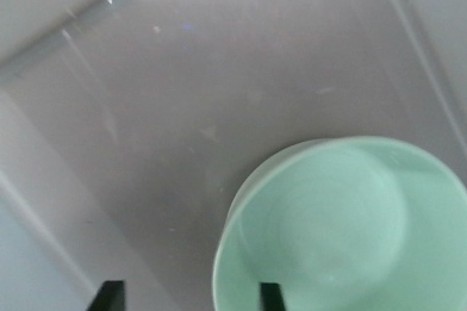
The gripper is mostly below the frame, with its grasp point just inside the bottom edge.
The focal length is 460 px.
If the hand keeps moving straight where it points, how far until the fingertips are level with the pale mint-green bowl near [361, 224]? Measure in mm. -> The approach depth from the fingertips to the pale mint-green bowl is about 80 mm.
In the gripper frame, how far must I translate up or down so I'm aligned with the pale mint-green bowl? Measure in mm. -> The gripper-frame vertical offset from the gripper line to the pale mint-green bowl comes out to 6 mm up.
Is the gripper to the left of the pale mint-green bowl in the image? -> yes
